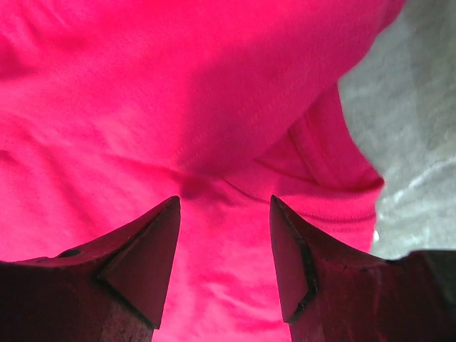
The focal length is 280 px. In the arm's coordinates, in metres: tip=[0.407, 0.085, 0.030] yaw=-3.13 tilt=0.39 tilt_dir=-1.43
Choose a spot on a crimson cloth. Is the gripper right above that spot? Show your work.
Crimson cloth: pixel (137, 102)
Where the gripper would land: (225, 192)
Error right in the image ≈ -0.041 m
Error up in the image ≈ 0.051 m
Image right, in the arm's axes = (cos(yaw), sin(yaw)) = (cos(-3.13), sin(-3.13)) = (-1.000, -0.012)
Image up, in the arm's axes = (-sin(yaw), cos(yaw)) = (0.012, -1.000)
Move = error right × image right + error up × image up = -0.041 × (-1.000, -0.012) + 0.051 × (0.012, -1.000) = (0.042, -0.051) m
Target = tip + move = (0.407, 0.085) + (0.042, -0.051) = (0.449, 0.034) m
Distance to move = √(0.042² + (-0.051)²) = 0.066 m
Lined up (within 0.02 m)? 0.066 ≥ 0.02, so no
